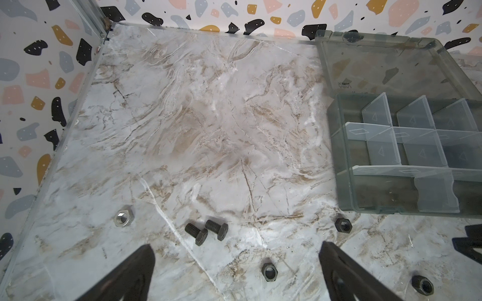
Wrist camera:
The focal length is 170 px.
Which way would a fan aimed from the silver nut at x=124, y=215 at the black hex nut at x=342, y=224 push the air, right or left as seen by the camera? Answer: right
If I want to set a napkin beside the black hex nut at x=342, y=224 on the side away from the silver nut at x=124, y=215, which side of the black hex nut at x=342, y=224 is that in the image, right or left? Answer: right
